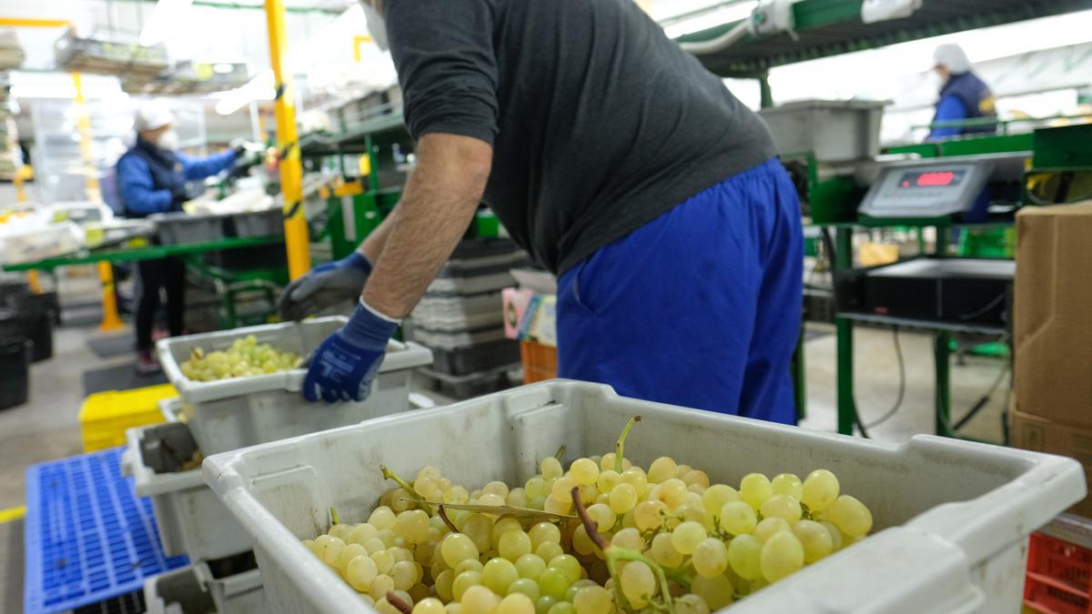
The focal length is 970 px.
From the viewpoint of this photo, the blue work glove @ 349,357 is one hundred seventy-four centimetres away.
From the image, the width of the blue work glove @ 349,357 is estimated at eleven centimetres.
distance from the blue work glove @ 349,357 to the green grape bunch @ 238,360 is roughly forty-nine centimetres
